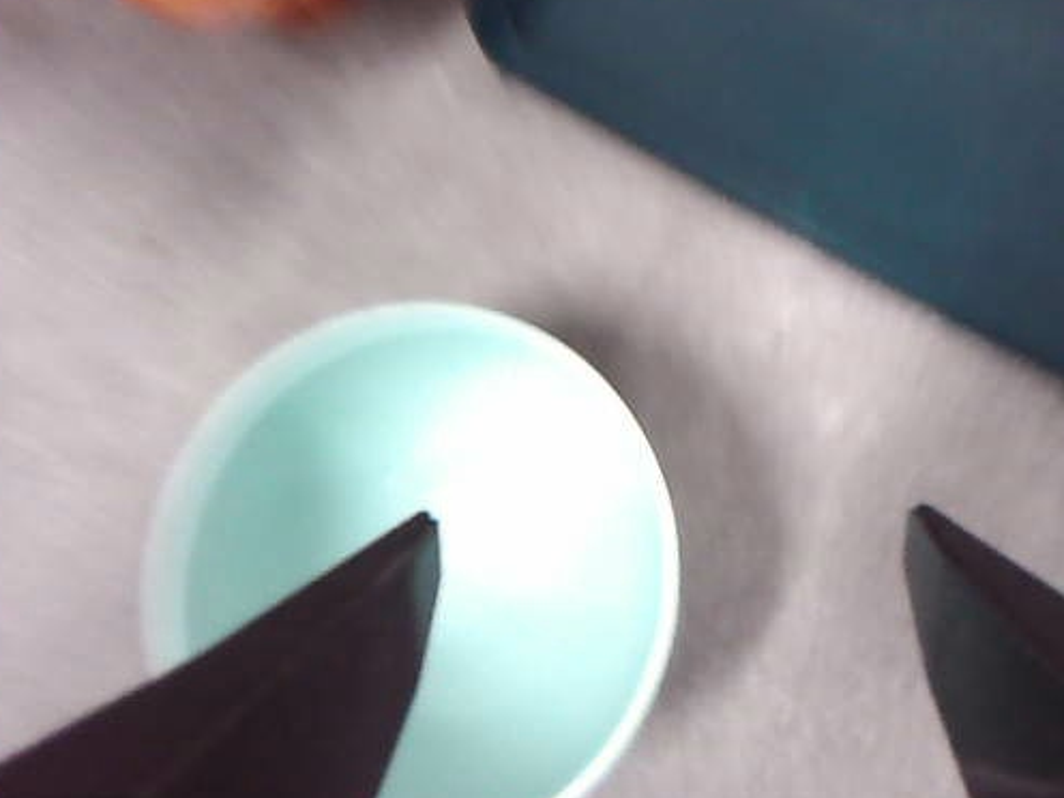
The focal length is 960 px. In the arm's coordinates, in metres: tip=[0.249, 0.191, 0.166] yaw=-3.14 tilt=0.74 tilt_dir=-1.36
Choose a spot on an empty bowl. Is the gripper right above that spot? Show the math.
Empty bowl: pixel (515, 537)
Spot straight below the gripper: (767, 604)
Offset right in the picture ≈ -0.070 m
Offset up in the picture ≈ 0.017 m
Picture right, in the arm's axes = (cos(yaw), sin(yaw)) = (cos(-3.14), sin(-3.14)) = (-1.000, -0.002)
Picture up, in the arm's axes = (-sin(yaw), cos(yaw)) = (0.002, -1.000)
Move = offset right × picture right + offset up × picture up = -0.070 × (-1.000, -0.002) + 0.017 × (0.002, -1.000) = (0.070, -0.017) m
Target = tip + move = (0.249, 0.191) + (0.070, -0.017) = (0.319, 0.174) m
Length of the move = √(0.070² + (-0.017)²) = 0.072 m
Lined up (within 0.02 m)? 0.072 ≥ 0.02, so no
